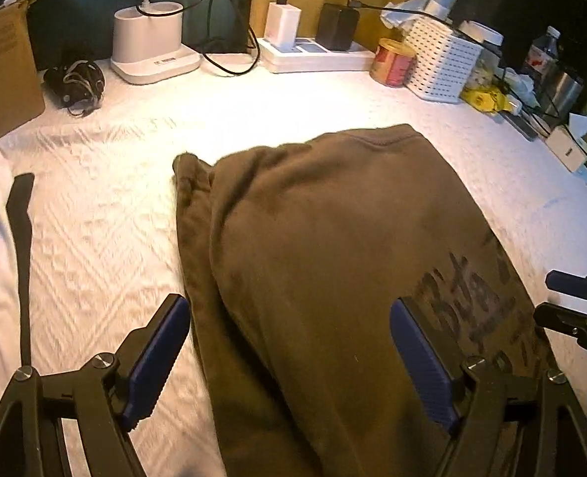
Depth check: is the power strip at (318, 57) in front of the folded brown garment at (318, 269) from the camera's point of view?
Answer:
no
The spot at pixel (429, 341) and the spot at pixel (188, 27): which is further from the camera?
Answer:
spot at pixel (188, 27)
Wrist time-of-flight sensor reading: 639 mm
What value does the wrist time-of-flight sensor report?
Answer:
639 mm
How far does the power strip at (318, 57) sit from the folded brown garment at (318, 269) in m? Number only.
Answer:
0.31
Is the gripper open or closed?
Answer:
The gripper is open.
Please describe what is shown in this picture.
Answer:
A brown garment lies on a white surface between black gripper fingers, with a power strip, cables, containers and other small items towards the back.
